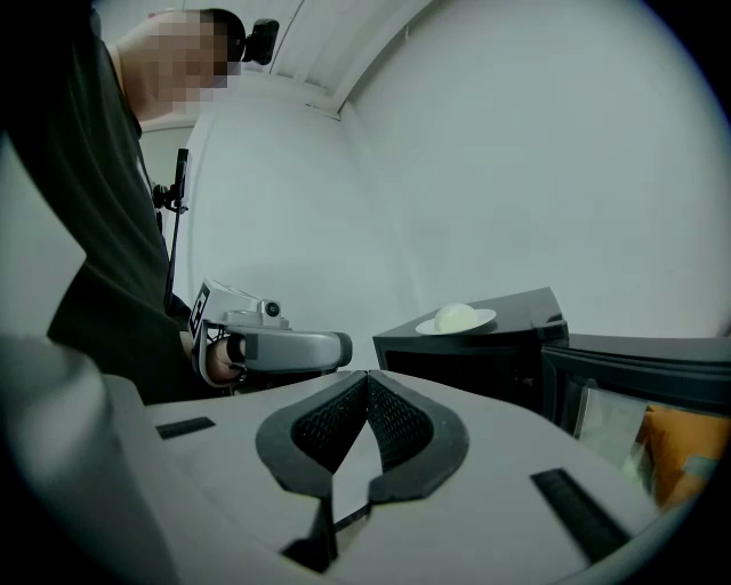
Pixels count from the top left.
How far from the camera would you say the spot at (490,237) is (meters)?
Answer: approx. 0.575 meters
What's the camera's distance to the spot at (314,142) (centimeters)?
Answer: approx. 90.2 centimeters
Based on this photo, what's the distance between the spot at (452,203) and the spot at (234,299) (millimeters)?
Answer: approx. 822 millimeters
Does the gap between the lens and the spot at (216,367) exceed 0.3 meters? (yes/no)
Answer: no
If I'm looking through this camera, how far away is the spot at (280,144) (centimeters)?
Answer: approx. 76.7 centimeters
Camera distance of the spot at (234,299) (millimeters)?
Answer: approx. 149 millimeters
